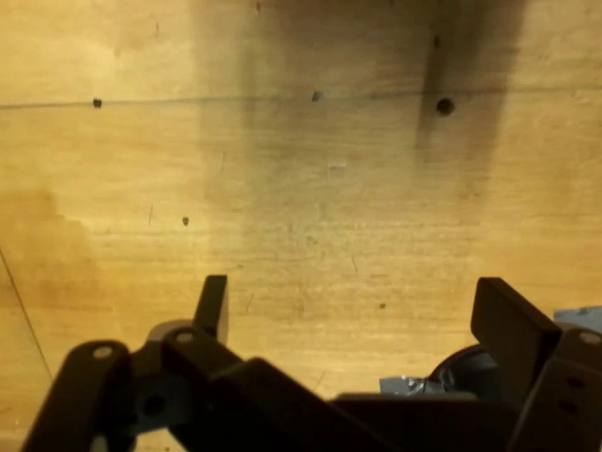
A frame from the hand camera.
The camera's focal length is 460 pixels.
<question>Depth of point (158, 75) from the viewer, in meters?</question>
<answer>0.248 m</answer>
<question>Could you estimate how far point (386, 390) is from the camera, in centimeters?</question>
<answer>35.9 cm</answer>
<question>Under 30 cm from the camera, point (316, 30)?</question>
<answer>yep</answer>
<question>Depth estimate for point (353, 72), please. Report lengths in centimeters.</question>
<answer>24.3 cm</answer>
